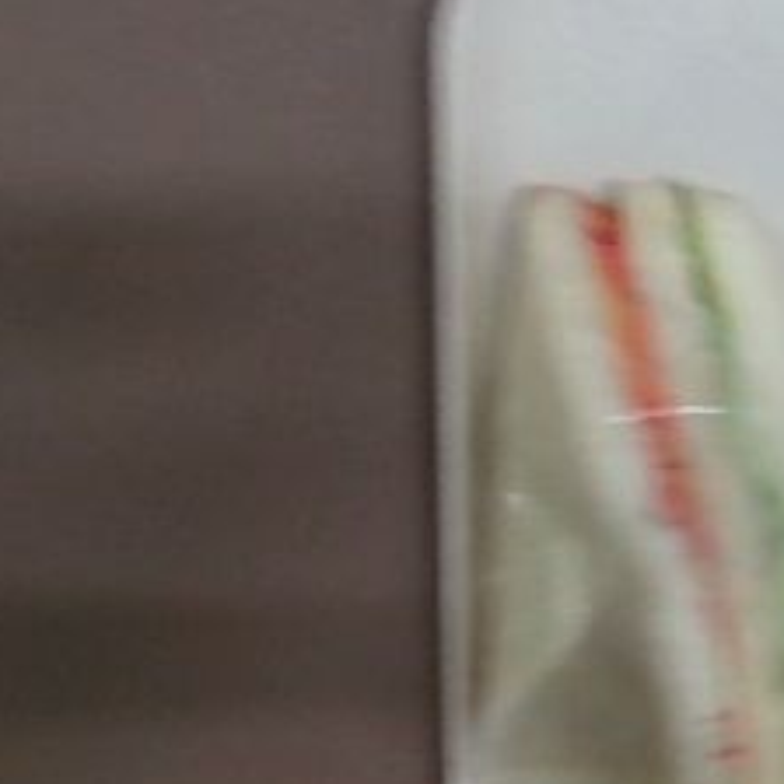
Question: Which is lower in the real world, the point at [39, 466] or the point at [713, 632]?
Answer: point at [39, 466]

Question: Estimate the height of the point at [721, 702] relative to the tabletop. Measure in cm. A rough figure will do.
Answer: 8

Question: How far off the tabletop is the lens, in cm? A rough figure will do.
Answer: 31

